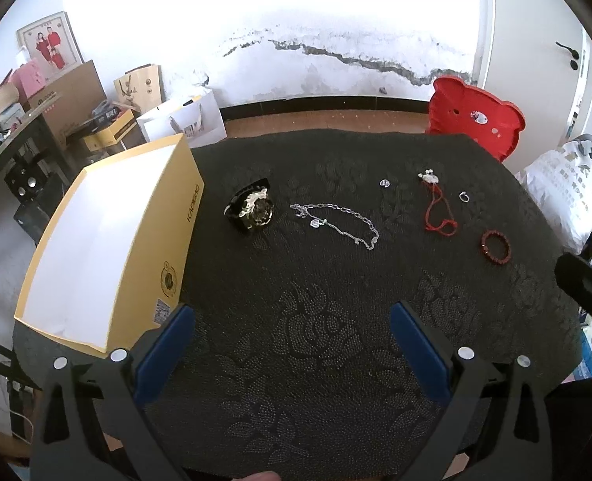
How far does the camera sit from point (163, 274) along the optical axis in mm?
236

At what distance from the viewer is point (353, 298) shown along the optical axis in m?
0.258

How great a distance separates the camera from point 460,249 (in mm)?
281

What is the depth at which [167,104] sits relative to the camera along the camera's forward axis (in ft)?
3.487

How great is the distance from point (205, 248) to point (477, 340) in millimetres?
370

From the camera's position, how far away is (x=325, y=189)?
361 mm

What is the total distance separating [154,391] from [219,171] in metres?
0.402

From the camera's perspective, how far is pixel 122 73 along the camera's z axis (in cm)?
103.8

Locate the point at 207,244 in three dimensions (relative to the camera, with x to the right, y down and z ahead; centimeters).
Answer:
(-12.2, 0.5, 31.6)

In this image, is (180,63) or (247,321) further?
(180,63)

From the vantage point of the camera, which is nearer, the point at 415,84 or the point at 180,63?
the point at 180,63

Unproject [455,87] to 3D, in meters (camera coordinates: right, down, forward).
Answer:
(0.473, -0.444, 0.481)

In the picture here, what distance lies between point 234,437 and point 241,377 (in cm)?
6.9

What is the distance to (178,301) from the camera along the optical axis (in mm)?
267

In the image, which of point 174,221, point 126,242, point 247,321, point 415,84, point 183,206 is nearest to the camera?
point 247,321

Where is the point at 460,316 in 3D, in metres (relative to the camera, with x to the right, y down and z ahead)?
(0.197, 0.091, 0.228)

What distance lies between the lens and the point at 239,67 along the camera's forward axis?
1.200 metres

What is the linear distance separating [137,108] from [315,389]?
1.709 meters

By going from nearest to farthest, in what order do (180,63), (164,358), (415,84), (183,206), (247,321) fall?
1. (164,358)
2. (247,321)
3. (183,206)
4. (180,63)
5. (415,84)

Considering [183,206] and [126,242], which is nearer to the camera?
[183,206]

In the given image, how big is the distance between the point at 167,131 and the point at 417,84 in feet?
5.392

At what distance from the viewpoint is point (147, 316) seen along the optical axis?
19.2 cm

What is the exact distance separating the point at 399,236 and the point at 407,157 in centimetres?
19.5
